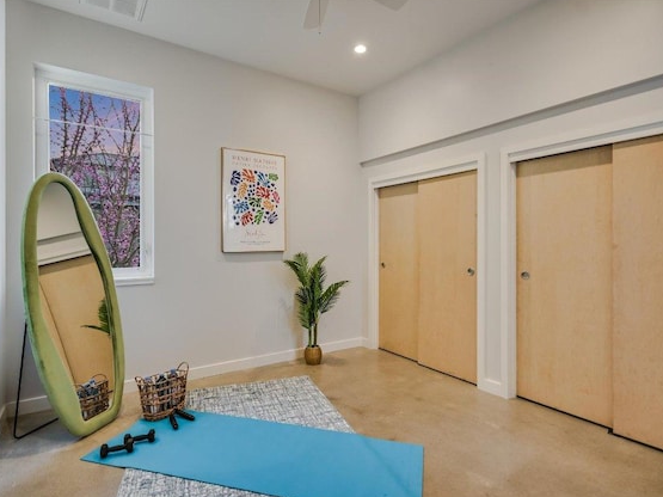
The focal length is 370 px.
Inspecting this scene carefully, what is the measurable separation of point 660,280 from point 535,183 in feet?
3.28

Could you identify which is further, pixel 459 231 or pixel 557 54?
pixel 459 231

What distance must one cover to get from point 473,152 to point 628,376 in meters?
1.91

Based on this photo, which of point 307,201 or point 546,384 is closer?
point 546,384

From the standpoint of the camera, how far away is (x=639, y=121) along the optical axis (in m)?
2.20

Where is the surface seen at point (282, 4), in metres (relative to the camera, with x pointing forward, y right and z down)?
(2.60, -0.35, -1.72)

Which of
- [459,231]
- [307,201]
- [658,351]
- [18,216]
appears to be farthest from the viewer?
[307,201]

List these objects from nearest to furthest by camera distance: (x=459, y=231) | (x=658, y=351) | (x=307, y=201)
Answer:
(x=658, y=351) < (x=459, y=231) < (x=307, y=201)

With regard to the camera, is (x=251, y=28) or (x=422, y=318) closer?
(x=251, y=28)

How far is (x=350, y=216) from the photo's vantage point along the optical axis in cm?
426

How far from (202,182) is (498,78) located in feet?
8.49

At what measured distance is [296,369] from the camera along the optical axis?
352cm

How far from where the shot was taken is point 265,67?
3534 millimetres

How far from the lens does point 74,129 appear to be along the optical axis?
9.44ft

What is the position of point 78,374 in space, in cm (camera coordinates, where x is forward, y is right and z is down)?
(246, -171, 85)

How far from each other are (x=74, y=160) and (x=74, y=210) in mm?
629

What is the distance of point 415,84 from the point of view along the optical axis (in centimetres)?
357

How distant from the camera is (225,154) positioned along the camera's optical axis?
3373 mm

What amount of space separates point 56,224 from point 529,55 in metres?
3.48

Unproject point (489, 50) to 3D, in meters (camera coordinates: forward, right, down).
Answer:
(2.93, 1.24, -1.56)

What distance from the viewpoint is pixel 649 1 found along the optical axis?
2.12 m

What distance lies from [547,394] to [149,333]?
314cm

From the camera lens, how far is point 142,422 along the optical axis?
2.47 metres
